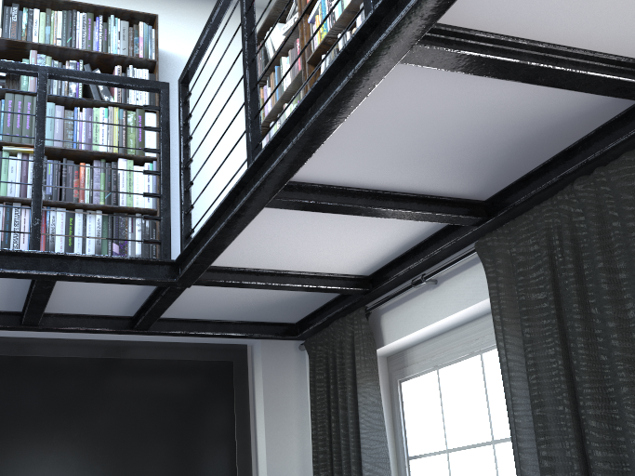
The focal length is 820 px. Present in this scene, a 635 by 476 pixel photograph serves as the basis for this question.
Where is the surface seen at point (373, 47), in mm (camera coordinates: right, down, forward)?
(119, -408, 1784)

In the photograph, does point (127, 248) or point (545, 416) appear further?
point (127, 248)

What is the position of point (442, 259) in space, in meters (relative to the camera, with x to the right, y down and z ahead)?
(0.48, 0.08, 3.24)

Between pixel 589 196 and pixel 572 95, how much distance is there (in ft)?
1.07

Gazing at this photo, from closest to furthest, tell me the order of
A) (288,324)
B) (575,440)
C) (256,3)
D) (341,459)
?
(575,440) → (341,459) → (288,324) → (256,3)

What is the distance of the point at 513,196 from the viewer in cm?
279

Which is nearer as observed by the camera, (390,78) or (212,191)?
(390,78)

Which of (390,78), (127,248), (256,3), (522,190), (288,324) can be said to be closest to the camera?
(390,78)

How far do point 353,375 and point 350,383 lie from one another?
4 centimetres

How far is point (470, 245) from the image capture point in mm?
3094

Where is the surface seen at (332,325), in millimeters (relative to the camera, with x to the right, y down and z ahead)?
(69, 415, 3909)

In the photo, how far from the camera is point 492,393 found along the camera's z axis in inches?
124

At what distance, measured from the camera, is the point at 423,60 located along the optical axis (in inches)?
73.5

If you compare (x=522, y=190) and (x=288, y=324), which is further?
(x=288, y=324)

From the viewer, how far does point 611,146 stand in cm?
236

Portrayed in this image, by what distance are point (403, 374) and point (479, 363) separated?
54 cm

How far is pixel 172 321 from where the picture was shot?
416 cm

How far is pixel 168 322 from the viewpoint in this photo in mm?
4144

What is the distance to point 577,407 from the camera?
7.80 feet

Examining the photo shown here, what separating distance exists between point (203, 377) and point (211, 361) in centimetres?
10

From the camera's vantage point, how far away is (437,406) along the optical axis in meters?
3.49

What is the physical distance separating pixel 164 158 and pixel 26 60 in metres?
1.16

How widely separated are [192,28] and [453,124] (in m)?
2.93
